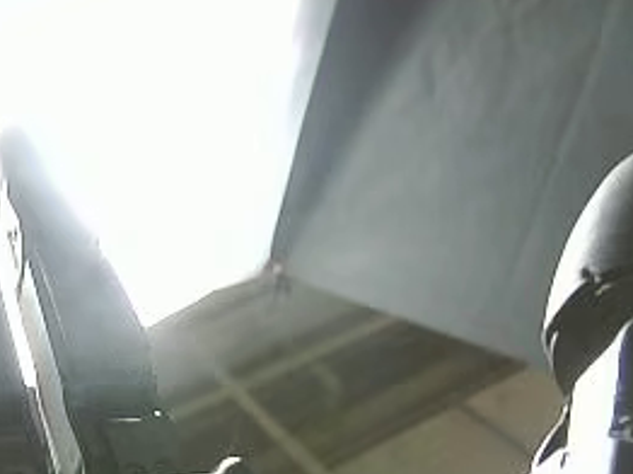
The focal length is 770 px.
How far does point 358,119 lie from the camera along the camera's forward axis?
994mm

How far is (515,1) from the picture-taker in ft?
2.792

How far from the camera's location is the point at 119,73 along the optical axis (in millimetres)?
683

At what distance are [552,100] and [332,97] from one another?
23.7 cm

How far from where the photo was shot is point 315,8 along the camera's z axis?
0.833 metres

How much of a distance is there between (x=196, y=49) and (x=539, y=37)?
1.118 ft

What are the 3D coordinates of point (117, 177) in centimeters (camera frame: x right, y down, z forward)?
(-19.7, -6.1, 77.3)

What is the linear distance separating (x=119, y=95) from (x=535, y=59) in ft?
1.374

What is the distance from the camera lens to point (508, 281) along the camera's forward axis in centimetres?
97.8

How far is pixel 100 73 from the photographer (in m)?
0.666

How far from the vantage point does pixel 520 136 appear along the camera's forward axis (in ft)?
2.963

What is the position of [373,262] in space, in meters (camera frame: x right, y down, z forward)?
(0.072, 0.036, 1.072)

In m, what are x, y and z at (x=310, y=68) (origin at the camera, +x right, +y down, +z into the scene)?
(-0.011, -0.178, 0.896)

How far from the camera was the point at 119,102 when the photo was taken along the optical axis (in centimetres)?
70.6

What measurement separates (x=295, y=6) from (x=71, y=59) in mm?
258

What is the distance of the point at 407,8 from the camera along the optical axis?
908mm
